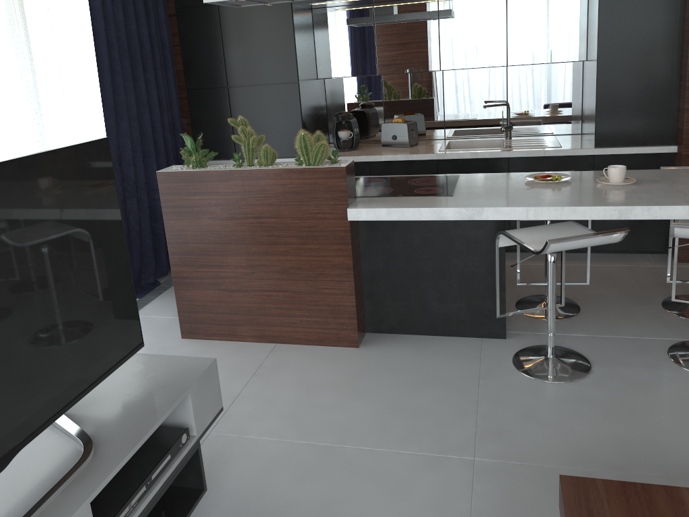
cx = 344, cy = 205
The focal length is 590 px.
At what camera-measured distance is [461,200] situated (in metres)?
2.89

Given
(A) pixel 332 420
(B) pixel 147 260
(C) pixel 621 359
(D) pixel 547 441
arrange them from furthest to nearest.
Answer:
(B) pixel 147 260
(C) pixel 621 359
(A) pixel 332 420
(D) pixel 547 441

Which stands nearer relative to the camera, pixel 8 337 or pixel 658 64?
pixel 8 337

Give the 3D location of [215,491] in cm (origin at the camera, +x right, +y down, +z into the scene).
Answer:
(-46, 103, 213)

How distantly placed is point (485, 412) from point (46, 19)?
10.2 ft

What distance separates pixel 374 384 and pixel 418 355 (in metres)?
0.34

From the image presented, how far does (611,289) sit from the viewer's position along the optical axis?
141 inches

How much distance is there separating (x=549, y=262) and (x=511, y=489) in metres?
1.03

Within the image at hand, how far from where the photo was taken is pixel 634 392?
99.9 inches

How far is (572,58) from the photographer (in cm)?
433

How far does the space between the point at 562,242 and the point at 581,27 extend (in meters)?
2.50

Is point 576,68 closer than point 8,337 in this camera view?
No

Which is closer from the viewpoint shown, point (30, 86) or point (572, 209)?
point (572, 209)

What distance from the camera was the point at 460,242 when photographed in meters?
3.01

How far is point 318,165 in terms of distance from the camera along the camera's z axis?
2.95 metres

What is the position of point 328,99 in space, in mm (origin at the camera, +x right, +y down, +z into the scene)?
(-140, -904, 5063)

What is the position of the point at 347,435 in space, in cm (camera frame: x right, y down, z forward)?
(1, 92, 239)

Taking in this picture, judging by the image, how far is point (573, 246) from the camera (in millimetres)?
2428

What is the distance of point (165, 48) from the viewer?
446 centimetres

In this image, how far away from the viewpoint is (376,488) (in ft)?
6.85

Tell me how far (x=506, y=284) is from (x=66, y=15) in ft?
10.3

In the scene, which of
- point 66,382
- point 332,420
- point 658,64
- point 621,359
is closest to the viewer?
point 66,382

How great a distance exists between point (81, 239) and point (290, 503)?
1.14m
